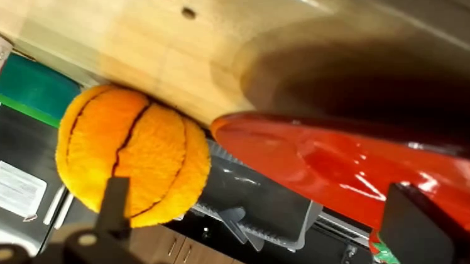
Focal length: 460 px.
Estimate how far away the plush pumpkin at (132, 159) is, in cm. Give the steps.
Real span ≈ 12.8 cm
Edges: (60, 123), (200, 193)
Span in pixels = √((200 − 60)² + (193 − 123)²) = 157 px
Distance from the camera = focal length × real span ÷ span in pixels = 460 × 12.8 ÷ 157 = 37.5 cm
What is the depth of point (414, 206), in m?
0.138
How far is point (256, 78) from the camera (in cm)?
20.2
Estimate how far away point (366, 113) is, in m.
0.183
